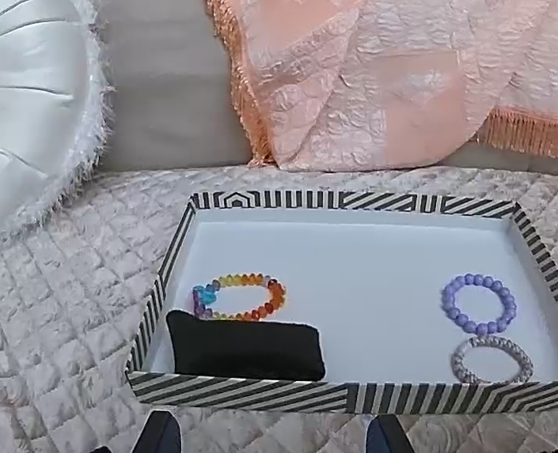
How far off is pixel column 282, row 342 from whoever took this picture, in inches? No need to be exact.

13 inches

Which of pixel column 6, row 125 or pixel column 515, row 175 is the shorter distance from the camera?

Pixel column 6, row 125

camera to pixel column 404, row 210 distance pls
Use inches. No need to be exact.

19 inches

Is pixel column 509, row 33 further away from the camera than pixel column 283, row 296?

Yep

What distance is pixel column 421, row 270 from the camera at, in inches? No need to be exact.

17 inches

